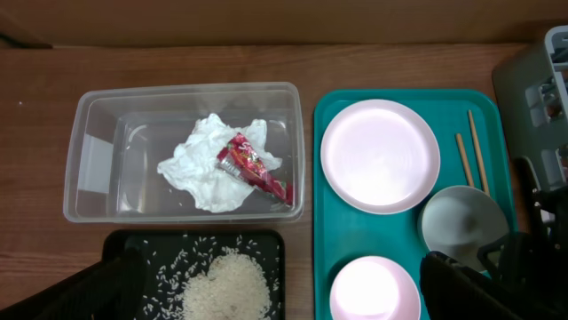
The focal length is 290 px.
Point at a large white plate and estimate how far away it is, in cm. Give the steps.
Location: (380, 156)
Endpoints: (320, 157), (439, 157)
Span in the image = 439 - 320 = 119 px
True span: about 18.8 cm
Distance from the camera = focal length * true span / span in the image = 290 * 18.8 / 119 = 45.8 cm
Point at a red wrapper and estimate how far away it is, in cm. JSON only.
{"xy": [253, 167], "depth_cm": 42.7}
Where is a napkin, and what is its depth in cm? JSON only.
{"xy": [204, 164], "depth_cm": 45.7}
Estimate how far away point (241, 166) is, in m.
0.429
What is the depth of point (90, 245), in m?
0.462
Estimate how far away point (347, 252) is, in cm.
44.4
